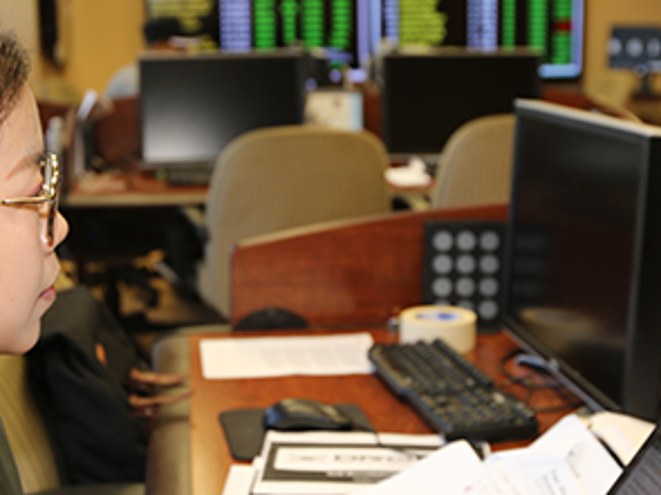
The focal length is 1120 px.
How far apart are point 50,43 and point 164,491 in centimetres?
512

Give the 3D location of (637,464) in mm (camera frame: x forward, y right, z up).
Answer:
(960, 263, -186)

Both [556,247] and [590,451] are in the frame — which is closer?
[590,451]

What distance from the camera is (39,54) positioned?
607 cm

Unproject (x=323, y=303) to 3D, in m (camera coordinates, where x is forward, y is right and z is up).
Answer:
(2.15, -0.01, -0.11)

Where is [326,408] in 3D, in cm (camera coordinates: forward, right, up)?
(154, -1, -22)

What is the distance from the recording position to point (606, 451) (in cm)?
124

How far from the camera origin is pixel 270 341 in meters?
2.04

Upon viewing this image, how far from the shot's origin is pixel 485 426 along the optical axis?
4.85 ft

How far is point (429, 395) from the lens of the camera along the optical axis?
1.62 meters

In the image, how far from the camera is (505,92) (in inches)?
184

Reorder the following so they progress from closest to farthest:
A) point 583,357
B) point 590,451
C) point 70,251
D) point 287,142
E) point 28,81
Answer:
point 28,81
point 590,451
point 583,357
point 287,142
point 70,251

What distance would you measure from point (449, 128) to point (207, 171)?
41.8 inches

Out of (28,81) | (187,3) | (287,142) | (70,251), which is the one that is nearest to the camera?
(28,81)

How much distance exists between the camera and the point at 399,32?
7.12 meters

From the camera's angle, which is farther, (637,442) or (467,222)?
(467,222)

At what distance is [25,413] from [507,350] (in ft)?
2.71

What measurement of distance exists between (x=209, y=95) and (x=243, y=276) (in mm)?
2437

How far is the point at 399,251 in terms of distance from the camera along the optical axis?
214 centimetres

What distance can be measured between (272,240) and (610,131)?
0.81 m

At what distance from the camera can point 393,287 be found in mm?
2147

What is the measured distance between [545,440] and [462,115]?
348 cm
